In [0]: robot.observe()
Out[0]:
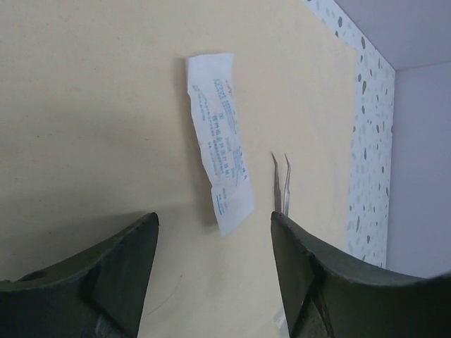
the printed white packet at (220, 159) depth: 177 millimeters
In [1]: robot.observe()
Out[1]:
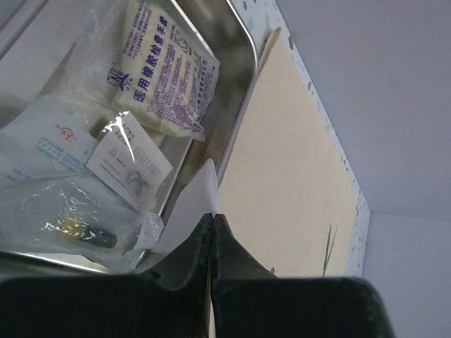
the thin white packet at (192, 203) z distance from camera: 163 millimeters
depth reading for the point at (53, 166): 147 millimeters
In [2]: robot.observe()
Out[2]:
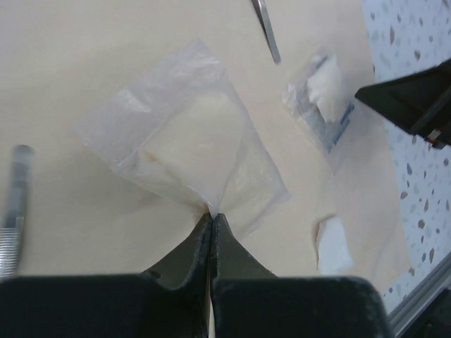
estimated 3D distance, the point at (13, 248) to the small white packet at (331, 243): 313 millimeters
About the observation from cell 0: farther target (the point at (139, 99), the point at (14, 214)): The point at (139, 99)
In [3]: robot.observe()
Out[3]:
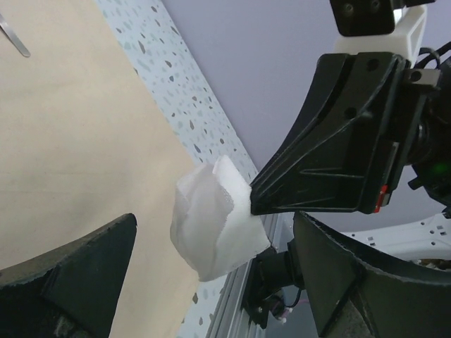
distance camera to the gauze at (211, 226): 134 millimeters
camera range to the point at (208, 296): 392 millimeters
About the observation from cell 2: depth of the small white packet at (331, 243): 335 millimeters
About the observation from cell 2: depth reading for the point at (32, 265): 193 millimeters
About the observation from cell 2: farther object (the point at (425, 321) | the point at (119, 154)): The point at (425, 321)
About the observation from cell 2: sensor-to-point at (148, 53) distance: 233 millimeters
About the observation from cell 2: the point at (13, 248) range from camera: 187 millimeters
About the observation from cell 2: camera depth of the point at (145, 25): 232 millimeters
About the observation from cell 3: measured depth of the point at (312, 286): 116 millimeters
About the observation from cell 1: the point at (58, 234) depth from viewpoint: 156 millimeters
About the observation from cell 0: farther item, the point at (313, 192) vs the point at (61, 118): The point at (313, 192)
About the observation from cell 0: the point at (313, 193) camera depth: 308 millimeters
